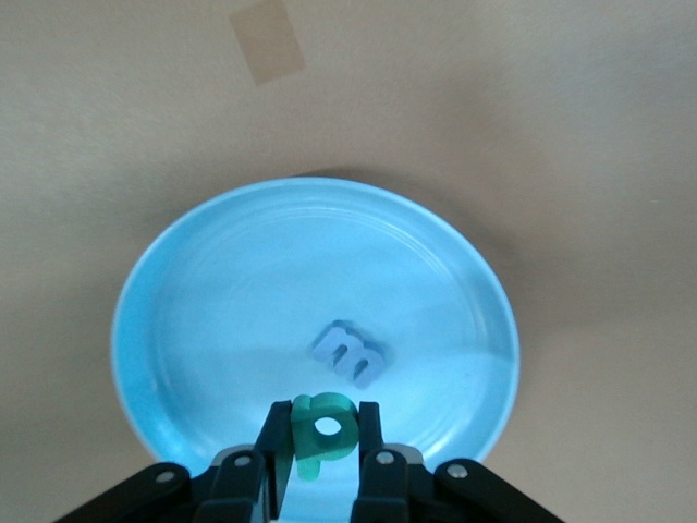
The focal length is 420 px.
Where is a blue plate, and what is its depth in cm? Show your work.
Position in the image: (229, 300)
Opposite edges: (114, 329), (513, 320)
Apparent size = sqrt((513 - 114)^2 + (329 - 320)^2) = 399 px
Real size ≈ 18.8 cm
Depth = focal length * real size / apparent size = 420 * 18.8 / 399 = 19.8 cm
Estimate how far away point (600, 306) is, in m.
0.219
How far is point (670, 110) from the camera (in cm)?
18.6
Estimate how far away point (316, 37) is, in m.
0.179
